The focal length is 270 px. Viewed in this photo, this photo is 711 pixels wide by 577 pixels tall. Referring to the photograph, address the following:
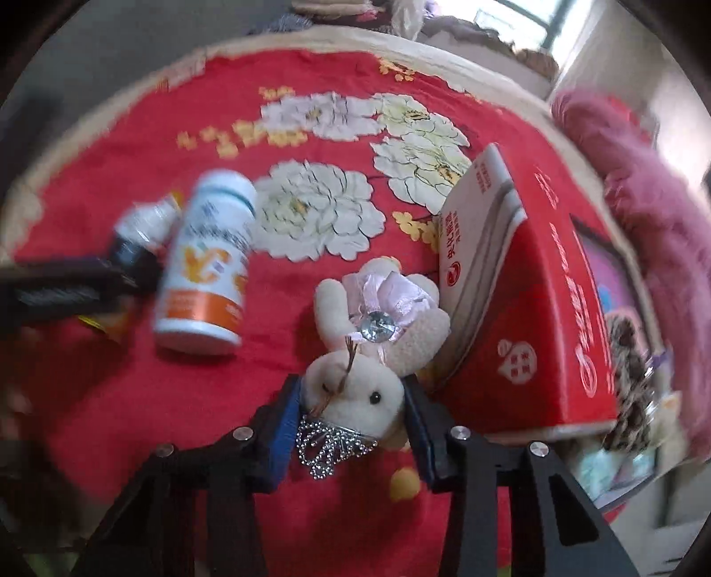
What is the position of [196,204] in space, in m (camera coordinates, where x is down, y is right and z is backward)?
(-0.063, -0.093, -0.134)

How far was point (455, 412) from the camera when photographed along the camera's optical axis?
0.119 m

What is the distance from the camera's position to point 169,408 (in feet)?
0.375

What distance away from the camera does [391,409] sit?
10.1 centimetres

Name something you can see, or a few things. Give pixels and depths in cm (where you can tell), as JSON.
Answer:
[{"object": "plush rabbit", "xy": [369, 355]}, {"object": "white bottle", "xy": [203, 266], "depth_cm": 12.0}, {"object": "red box", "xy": [533, 310], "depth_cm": 9.2}]

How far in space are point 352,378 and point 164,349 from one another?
11.3cm

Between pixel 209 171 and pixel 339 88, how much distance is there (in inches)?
11.05

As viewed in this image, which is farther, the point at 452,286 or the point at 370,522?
the point at 452,286

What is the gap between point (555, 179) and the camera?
33.1 centimetres

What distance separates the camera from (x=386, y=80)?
1.199 feet

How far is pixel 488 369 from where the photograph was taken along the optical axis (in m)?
0.106

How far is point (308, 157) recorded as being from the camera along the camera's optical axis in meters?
0.221

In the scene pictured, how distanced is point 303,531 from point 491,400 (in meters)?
0.106

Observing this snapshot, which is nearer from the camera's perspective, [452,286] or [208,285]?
[208,285]

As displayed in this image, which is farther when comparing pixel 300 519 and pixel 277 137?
pixel 277 137

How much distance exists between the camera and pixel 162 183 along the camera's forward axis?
183 millimetres

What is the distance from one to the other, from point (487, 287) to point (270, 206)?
158mm

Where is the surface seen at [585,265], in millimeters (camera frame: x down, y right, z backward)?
(-25, 129, -109)
